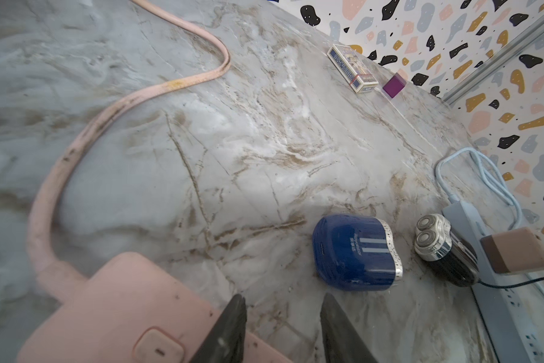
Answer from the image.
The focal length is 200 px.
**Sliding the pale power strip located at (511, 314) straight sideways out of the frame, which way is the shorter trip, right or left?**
right

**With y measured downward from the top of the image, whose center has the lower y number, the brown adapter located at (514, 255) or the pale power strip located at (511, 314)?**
the brown adapter

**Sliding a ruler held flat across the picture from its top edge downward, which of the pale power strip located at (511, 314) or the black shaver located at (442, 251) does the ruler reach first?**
the black shaver

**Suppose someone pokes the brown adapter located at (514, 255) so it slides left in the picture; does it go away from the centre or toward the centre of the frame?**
toward the centre

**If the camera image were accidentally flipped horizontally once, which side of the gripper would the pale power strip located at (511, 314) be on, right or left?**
left

